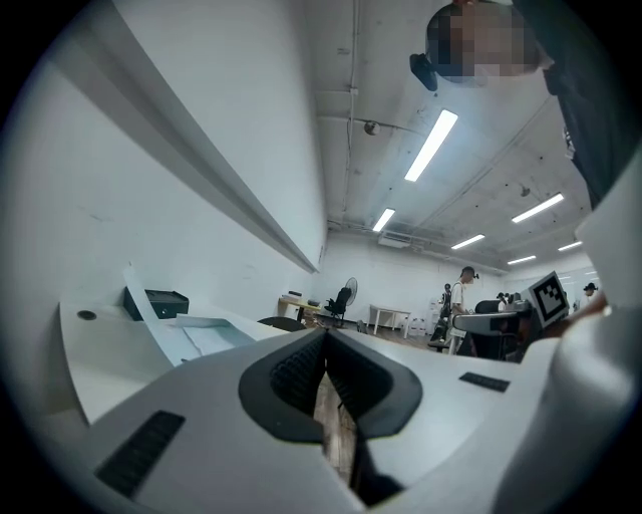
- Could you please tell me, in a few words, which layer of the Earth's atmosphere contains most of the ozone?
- The stratosphere
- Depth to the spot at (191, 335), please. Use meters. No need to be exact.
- 0.4 metres.
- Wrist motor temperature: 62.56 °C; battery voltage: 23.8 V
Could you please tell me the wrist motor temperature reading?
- The wrist motor temperature is 62.56 °C.
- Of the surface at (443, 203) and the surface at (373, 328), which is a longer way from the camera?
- The surface at (373, 328).
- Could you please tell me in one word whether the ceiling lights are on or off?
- On
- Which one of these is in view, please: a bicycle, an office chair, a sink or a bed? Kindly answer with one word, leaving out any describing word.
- Chair
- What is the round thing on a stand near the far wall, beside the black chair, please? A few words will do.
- A standing fan
